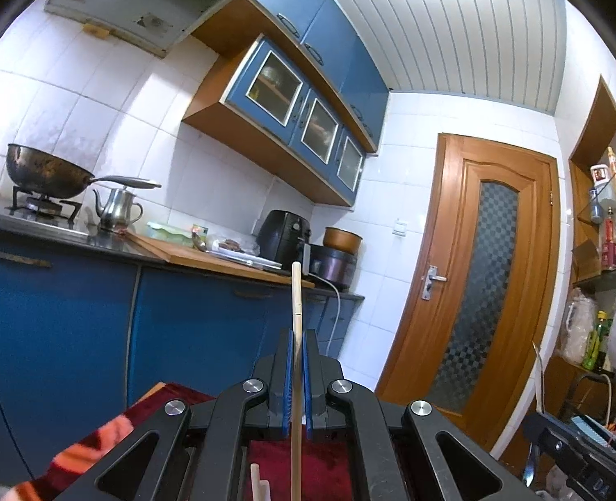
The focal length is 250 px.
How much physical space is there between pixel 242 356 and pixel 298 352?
2.467ft

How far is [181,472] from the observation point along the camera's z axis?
44mm

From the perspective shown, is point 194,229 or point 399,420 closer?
point 399,420

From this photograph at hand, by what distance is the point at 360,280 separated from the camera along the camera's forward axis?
1511 millimetres

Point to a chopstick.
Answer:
(296, 301)

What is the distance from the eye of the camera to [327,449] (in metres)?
0.302

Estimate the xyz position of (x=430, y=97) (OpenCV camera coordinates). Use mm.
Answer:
(907, -1156, 1477)

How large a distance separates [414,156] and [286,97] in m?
0.937

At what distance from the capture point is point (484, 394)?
3.102 ft

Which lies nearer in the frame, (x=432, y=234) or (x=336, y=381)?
(x=336, y=381)

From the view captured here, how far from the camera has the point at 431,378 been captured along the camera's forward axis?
1.101 meters

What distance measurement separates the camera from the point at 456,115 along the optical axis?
1353mm

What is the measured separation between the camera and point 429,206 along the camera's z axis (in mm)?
1338

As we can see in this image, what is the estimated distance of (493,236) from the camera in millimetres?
1106

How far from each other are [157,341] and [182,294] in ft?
0.448

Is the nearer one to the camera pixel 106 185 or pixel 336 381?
pixel 336 381

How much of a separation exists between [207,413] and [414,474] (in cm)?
6.7

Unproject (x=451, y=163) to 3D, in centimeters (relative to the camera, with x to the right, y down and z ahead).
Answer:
(84.6, -52.5, 126.2)
